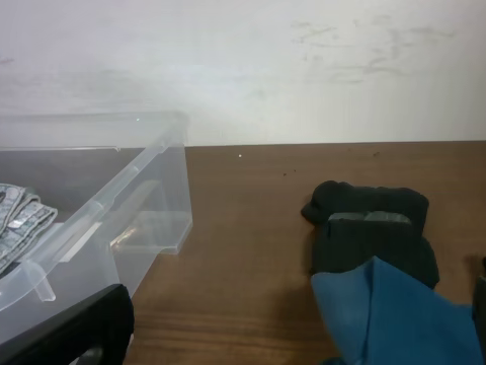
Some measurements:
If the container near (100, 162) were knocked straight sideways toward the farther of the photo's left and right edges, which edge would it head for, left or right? right
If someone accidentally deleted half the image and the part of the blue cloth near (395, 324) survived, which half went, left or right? left
